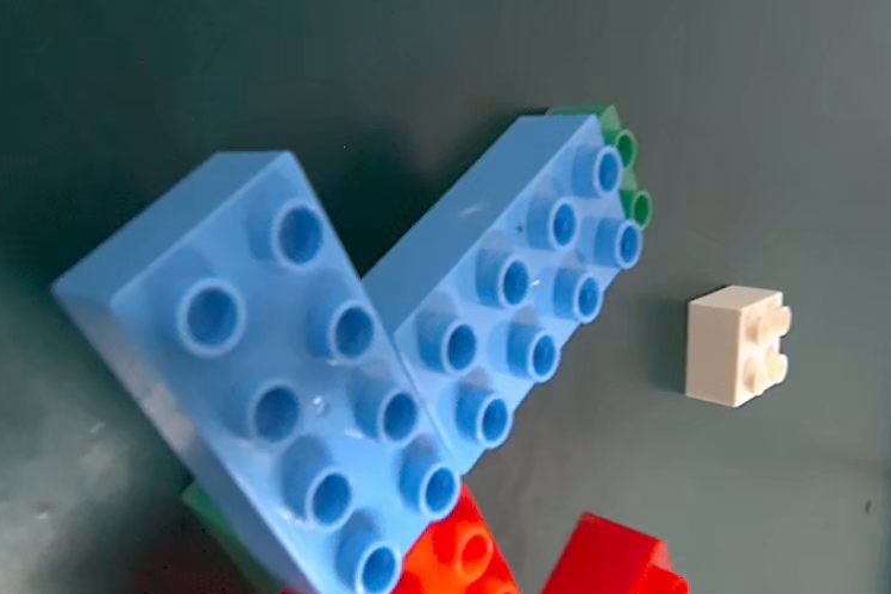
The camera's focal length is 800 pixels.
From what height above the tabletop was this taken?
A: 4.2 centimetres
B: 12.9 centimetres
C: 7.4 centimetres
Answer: B
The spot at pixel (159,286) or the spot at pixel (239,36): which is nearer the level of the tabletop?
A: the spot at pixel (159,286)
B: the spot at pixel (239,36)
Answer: B
